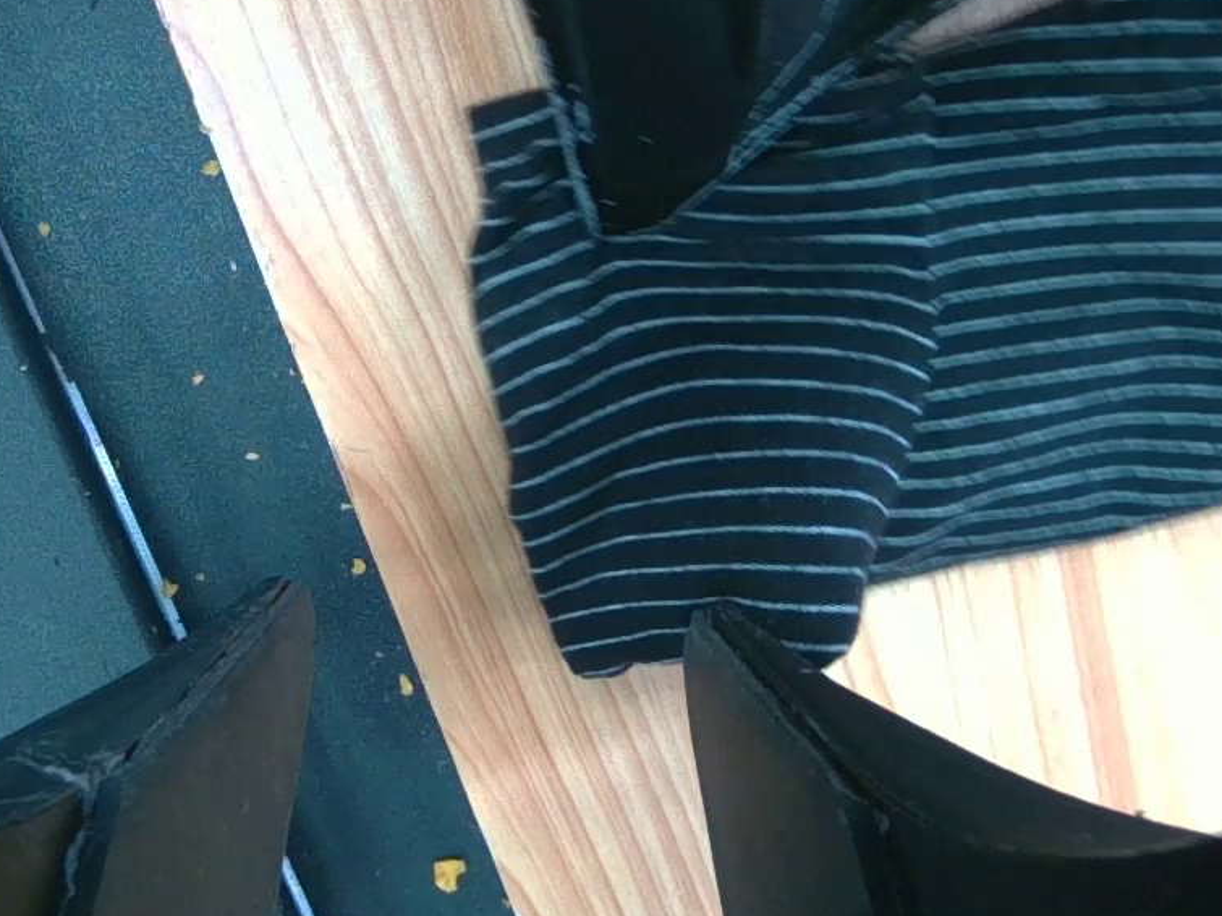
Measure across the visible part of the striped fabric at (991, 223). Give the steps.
Physical span: about 9.2 cm
Edges: (952, 48), (1063, 541)
Span in pixels = sqrt((1063 - 952)^2 + (541 - 48)^2) = 505 px
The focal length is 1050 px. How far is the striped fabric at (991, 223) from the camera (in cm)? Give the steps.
Depth = focal length * physical span / span in pixels = 1050 * 9.2 / 505 = 19.1 cm
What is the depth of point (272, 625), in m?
0.127
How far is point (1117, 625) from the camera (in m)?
0.208
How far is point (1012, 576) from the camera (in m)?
0.202
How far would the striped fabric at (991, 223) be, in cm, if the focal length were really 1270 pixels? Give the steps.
Depth = focal length * physical span / span in pixels = 1270 * 9.2 / 505 = 23.1 cm
